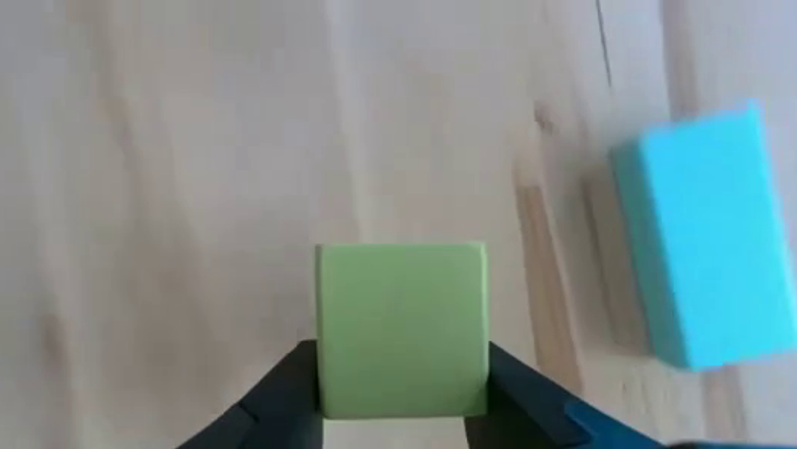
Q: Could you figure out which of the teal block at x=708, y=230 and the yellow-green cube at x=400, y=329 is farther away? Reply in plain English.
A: Looking at the teal block at x=708, y=230 and the yellow-green cube at x=400, y=329, the one further back is the teal block.
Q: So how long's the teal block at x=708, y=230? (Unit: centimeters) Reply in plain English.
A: Measured along its longest side, the teal block at x=708, y=230 is about 6.3 centimeters.
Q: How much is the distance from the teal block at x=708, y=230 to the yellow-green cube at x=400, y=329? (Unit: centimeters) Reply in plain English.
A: The real-world distance between the teal block at x=708, y=230 and the yellow-green cube at x=400, y=329 is approximately 9.3 centimeters.
